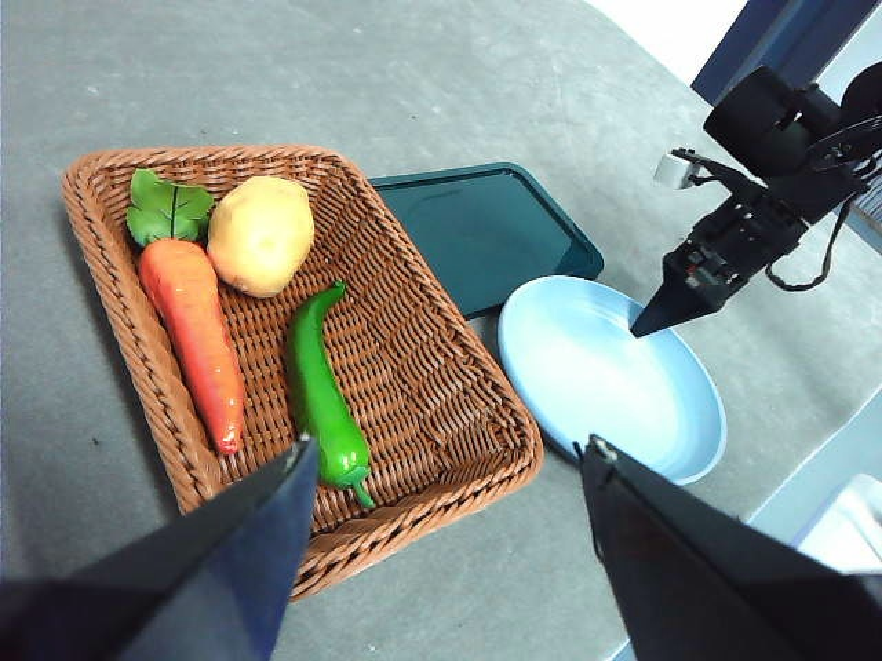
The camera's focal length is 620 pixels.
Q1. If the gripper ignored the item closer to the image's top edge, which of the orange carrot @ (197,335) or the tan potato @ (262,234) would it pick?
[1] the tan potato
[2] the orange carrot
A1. 2

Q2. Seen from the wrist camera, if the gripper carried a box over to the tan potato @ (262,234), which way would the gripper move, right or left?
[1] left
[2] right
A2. 1

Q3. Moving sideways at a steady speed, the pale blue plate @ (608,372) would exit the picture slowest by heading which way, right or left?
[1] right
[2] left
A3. 2

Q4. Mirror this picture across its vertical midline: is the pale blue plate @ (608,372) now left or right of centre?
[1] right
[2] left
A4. 2

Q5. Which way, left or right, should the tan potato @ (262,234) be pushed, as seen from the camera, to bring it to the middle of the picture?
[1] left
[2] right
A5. 2

